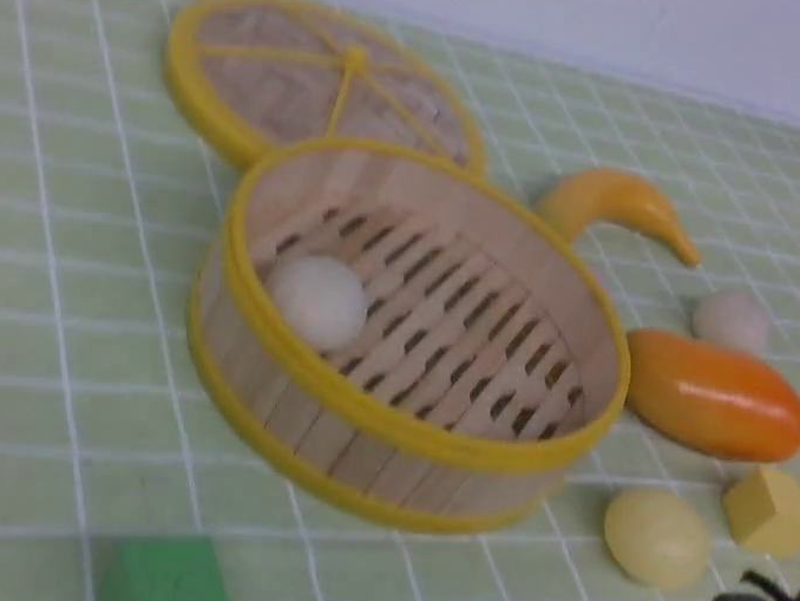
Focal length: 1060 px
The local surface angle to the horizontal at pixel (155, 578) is 2°.
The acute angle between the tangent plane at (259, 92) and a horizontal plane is 16°.
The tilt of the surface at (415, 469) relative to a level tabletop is 87°.
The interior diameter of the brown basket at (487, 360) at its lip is 21 centimetres.
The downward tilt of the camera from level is 34°.
